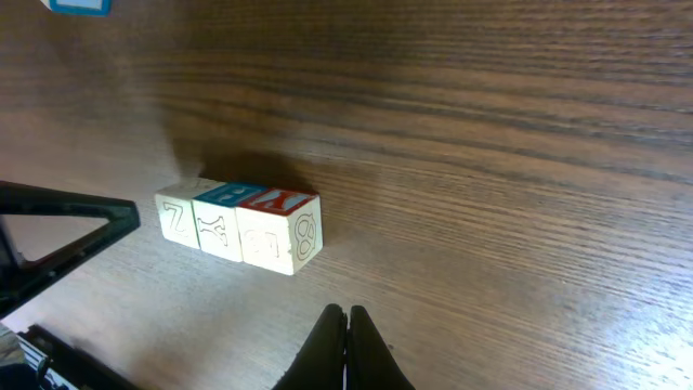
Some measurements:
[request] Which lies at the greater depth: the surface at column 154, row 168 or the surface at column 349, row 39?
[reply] the surface at column 154, row 168
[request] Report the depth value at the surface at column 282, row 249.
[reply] approx. 6.4 inches
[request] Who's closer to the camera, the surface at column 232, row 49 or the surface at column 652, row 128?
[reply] the surface at column 652, row 128
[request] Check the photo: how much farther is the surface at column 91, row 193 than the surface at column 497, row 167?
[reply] approx. 6.3 inches
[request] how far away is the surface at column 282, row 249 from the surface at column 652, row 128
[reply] approx. 5.6 inches
